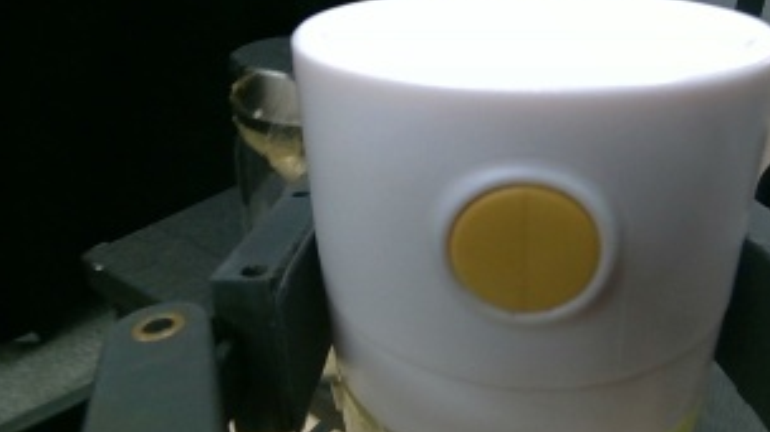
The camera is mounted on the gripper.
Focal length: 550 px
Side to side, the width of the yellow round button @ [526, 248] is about 1.5 cm.
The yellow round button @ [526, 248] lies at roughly 5.6 cm from the camera.
